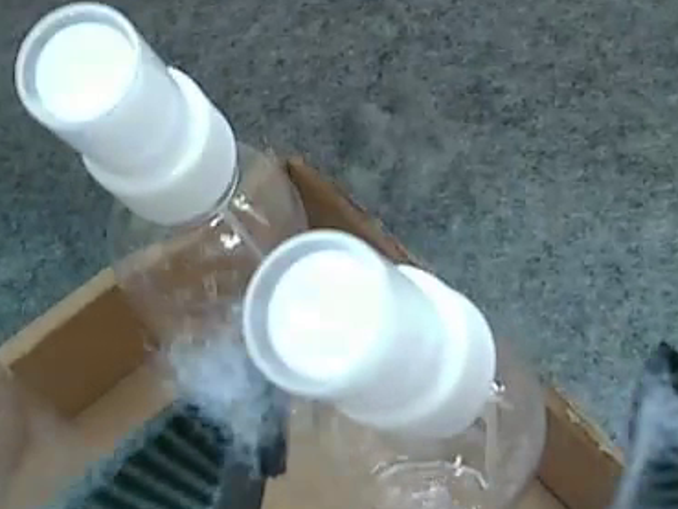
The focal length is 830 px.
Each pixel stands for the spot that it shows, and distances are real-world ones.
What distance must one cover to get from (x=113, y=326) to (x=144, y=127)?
121 mm

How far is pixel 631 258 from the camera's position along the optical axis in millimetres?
250

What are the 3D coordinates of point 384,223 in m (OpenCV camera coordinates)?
(0.015, -0.010, 0.264)

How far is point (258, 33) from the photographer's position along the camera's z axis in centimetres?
30.8

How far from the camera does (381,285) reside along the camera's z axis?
9.3cm

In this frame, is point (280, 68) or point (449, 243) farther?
point (280, 68)

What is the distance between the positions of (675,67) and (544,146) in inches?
2.11

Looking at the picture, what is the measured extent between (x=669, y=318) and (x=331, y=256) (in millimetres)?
175

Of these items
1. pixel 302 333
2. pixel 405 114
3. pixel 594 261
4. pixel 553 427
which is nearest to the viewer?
pixel 302 333

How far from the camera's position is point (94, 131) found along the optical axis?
0.11 metres

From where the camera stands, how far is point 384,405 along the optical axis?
0.335 feet

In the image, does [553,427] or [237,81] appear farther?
[237,81]

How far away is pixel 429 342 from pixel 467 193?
169 millimetres

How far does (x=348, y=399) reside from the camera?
0.319ft

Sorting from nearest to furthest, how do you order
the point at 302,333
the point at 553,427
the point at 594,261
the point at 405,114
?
the point at 302,333
the point at 553,427
the point at 594,261
the point at 405,114

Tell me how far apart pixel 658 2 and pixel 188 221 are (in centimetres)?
22.1

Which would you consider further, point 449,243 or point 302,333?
point 449,243

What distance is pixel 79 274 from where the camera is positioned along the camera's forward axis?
0.877 feet

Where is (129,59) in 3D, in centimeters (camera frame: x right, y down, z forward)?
(-2.8, -2.6, 11.1)

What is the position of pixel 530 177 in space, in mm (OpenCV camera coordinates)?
(61, -25, 267)

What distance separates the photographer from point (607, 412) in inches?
9.03

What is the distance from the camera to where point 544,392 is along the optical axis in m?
0.19
